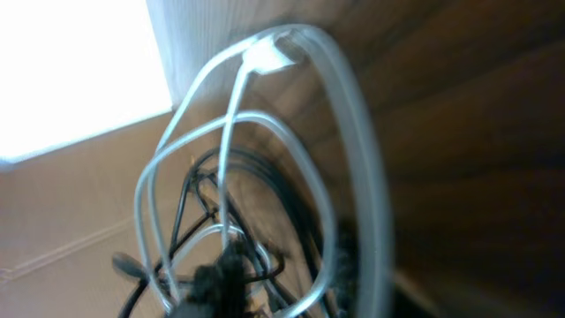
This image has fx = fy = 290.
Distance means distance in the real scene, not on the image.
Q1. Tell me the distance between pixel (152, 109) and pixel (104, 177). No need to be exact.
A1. They're about 7 inches apart.

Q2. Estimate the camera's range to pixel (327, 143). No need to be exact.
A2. Depth: 3 inches.

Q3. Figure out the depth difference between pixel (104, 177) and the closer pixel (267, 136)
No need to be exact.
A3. 20 inches behind.

